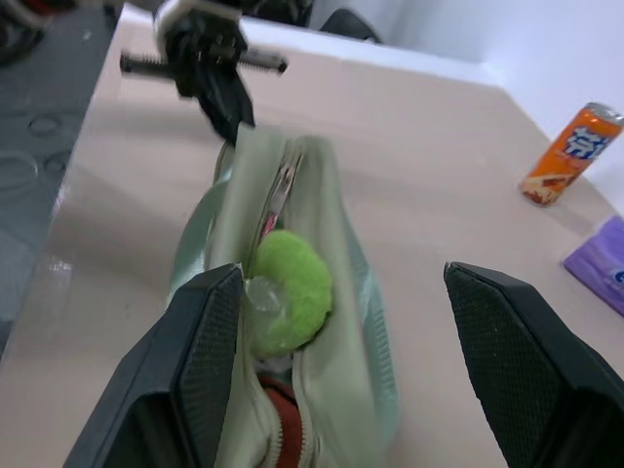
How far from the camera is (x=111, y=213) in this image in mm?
361

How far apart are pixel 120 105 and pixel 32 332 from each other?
12.14 inches

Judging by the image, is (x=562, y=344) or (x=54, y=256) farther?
(x=54, y=256)

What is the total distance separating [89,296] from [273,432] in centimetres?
22.3

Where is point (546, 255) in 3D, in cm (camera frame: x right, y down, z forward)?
(29.8, 2.8, 47.4)

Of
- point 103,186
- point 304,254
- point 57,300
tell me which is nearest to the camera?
point 304,254

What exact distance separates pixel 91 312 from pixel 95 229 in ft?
0.28

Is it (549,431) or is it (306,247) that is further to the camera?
(306,247)

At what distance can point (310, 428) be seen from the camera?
5.92 inches

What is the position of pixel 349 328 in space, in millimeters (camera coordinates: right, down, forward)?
(18, 40, 161)

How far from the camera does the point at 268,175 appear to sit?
20.7 centimetres

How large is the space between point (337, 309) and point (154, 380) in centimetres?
11.3

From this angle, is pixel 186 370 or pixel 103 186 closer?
pixel 186 370

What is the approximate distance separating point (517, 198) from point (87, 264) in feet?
1.78

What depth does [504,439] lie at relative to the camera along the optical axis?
0.07m

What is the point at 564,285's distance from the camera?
44.5 centimetres

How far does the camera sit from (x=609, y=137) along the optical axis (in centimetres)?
48.6

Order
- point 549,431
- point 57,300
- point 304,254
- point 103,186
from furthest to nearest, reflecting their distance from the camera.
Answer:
point 103,186
point 57,300
point 304,254
point 549,431

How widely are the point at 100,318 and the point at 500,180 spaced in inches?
21.57

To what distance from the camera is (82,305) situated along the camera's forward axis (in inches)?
11.65

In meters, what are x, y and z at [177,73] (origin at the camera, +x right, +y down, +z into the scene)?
(-0.092, -0.114, 0.272)

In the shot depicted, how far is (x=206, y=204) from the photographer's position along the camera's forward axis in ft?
0.79

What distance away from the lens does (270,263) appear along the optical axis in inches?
6.98
